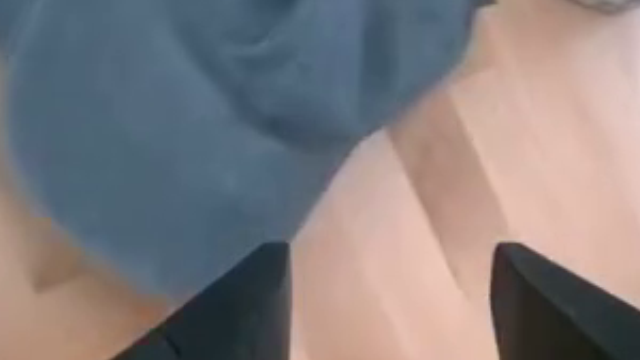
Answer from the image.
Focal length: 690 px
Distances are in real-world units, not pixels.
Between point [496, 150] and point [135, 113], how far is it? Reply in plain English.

Estimated: 22.2 cm.

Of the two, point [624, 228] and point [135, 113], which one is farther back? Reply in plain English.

It would be point [624, 228].

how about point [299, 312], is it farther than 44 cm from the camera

No.

